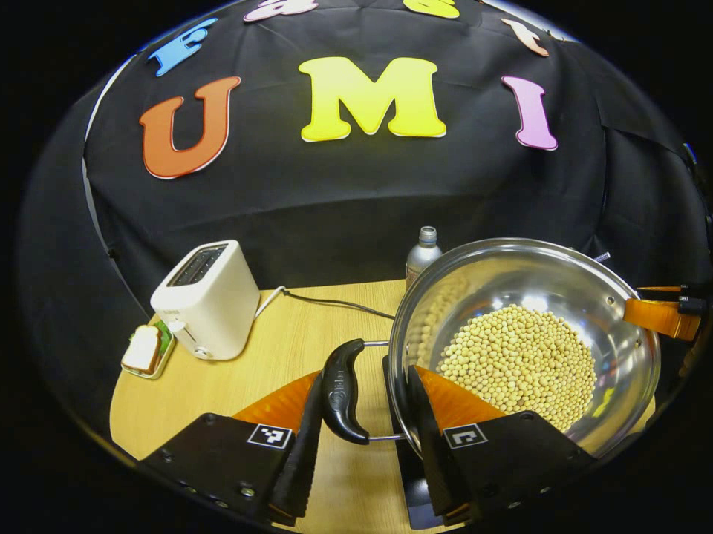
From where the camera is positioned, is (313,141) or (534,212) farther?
(534,212)

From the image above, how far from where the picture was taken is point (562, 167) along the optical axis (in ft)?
1.52

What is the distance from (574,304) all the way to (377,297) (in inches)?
14.33

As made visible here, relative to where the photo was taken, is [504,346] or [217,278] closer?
[504,346]

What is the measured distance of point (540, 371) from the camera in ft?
0.48

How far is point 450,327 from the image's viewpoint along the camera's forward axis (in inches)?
7.71

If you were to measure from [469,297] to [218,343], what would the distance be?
36.9 centimetres

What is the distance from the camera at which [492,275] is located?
0.651 ft

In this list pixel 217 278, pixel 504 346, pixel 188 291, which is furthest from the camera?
pixel 217 278

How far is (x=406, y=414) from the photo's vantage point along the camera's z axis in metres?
0.10

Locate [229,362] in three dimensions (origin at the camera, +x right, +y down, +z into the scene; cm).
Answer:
(-23.2, 19.0, 34.9)

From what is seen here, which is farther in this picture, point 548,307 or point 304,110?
point 304,110

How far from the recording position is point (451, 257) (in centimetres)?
18.4

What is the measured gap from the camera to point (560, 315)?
18.0 cm

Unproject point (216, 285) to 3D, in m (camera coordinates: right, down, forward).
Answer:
(-0.221, 0.032, 0.327)

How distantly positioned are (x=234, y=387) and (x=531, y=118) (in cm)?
98.1

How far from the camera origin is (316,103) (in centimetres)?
42.1

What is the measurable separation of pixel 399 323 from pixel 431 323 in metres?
0.05

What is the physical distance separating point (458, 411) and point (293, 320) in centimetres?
40.4

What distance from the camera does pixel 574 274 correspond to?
16.6 cm

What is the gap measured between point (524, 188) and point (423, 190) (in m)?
0.32

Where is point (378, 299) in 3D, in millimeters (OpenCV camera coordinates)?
(44, 75, 476)

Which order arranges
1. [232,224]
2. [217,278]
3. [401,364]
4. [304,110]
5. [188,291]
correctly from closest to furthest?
[401,364] → [188,291] → [217,278] → [304,110] → [232,224]
